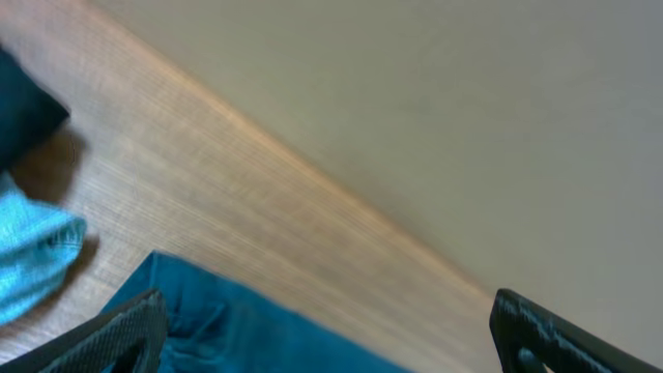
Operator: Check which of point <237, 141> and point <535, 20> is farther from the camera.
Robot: point <237, 141>
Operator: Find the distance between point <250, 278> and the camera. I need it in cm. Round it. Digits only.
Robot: 26
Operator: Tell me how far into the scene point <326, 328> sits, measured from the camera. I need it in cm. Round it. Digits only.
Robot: 27
